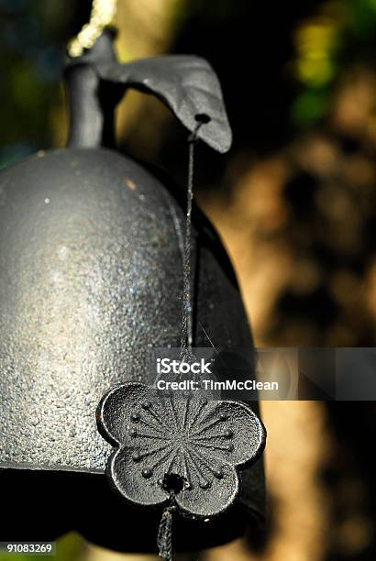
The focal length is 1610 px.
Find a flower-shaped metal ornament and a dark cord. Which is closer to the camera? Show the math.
Flower-shaped metal ornament: at (178, 448), depth ≈ 40.7 cm
Dark cord: at (188, 256), depth ≈ 45.3 cm
Compare the depths: 40.7 < 45.3
Answer: flower-shaped metal ornament
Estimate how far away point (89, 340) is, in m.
0.44
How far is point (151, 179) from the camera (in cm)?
48.2
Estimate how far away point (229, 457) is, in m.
0.41
